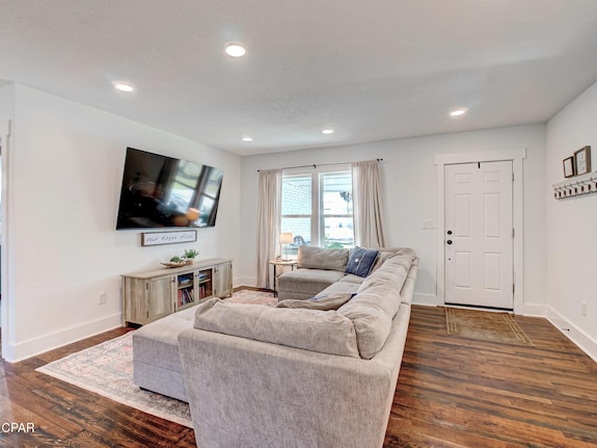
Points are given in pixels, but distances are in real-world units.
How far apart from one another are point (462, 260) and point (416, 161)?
1.58 metres

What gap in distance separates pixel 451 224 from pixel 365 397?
152 inches

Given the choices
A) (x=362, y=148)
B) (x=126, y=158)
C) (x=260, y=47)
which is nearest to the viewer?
(x=260, y=47)

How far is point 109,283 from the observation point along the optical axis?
3547 millimetres

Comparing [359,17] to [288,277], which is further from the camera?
[288,277]

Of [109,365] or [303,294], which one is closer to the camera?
[109,365]

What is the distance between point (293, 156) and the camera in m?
5.49

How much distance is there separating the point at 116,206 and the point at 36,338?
1542 mm

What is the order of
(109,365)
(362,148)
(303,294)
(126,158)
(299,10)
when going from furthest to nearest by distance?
(362,148)
(303,294)
(126,158)
(109,365)
(299,10)

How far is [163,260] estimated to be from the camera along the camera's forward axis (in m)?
4.27

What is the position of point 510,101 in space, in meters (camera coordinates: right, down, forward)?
(2.24, -1.29, 3.28)

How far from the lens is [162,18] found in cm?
182

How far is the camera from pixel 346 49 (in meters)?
2.20

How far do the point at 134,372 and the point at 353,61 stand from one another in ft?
9.42

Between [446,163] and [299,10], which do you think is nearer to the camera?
[299,10]

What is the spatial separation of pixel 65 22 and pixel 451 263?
4854mm

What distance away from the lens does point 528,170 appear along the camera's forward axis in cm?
413

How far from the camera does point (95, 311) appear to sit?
3391mm

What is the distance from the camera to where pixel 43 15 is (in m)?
1.77

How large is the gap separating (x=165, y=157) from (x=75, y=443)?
3.08 m

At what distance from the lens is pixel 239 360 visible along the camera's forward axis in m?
1.42

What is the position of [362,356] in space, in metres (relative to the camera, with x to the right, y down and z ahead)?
(0.28, 0.57, 1.32)

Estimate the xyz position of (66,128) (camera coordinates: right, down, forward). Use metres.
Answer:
(-2.40, -0.99, 3.10)
